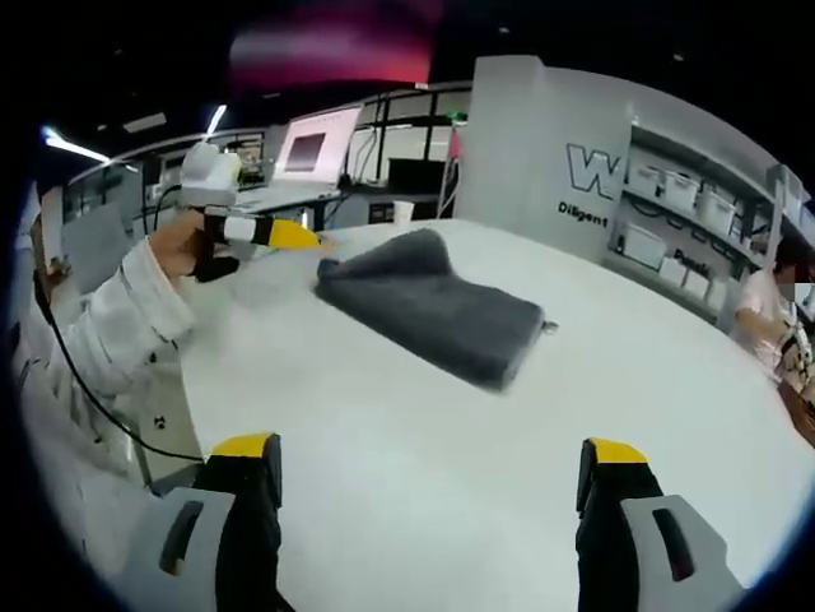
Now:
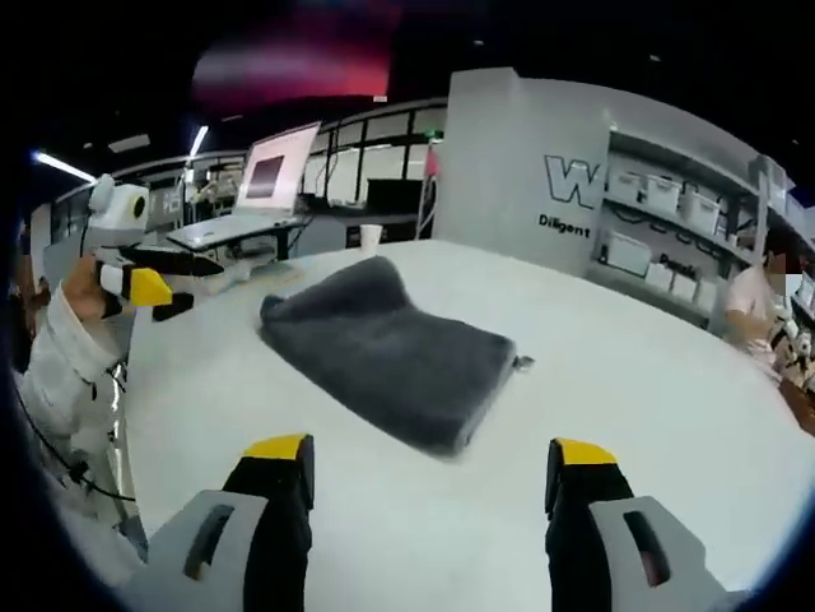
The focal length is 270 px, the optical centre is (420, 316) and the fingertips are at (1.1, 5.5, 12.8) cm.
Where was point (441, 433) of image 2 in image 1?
[490, 372]
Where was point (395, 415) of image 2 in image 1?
[452, 356]
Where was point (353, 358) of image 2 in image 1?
[410, 312]
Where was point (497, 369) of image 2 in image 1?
[531, 327]
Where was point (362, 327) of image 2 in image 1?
[414, 287]
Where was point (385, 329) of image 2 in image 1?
[434, 290]
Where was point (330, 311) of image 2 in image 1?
[383, 273]
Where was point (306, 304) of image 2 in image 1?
[362, 265]
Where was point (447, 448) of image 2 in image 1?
[496, 382]
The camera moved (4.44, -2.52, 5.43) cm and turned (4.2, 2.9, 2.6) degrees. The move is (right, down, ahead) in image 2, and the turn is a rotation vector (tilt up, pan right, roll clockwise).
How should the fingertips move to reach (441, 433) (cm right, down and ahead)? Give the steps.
Same point in image 1: (490, 372)
Lens distortion: too large to triangulate
Estimated depth ≈ 21.1 cm
Right of the camera ≈ 1.7 cm
Down from the camera ≈ 9.8 cm
Offset = (right, down, depth) − fingertips = (1.7, 9.8, 21.1) − (1.1, 5.5, 12.8) = (0.6, 4.3, 8.3) cm
Would the fingertips close on that exact spot? no
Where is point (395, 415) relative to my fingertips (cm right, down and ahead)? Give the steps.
Same point in image 1: (452, 356)
Lens distortion: small
With the camera's turn undone = (452, 356) rotated by (-4.2, -2.9, -2.6) degrees = (441, 375)
Disparity in x = 441 − 395 = 46 px
Pixels from centre = 441 − 420 = 21 px
Depth = (focal length × move right − pixels from centre × move ahead) / disparity = (270 × 4.44 − 21 × 5.43) / 46 = (1198.8 − 114.03) / 46 = 1084.77 / 46 = 23.6 cm
Right of the camera ≈ -2.3 cm
Down from the camera ≈ 9.1 cm
Offset = (right, down, depth) − fingertips = (-2.3, 9.1, 23.6) − (1.1, 5.5, 12.8) = (-3.4, 3.6, 10.8) cm
Would the fingertips close on that exact spot? no
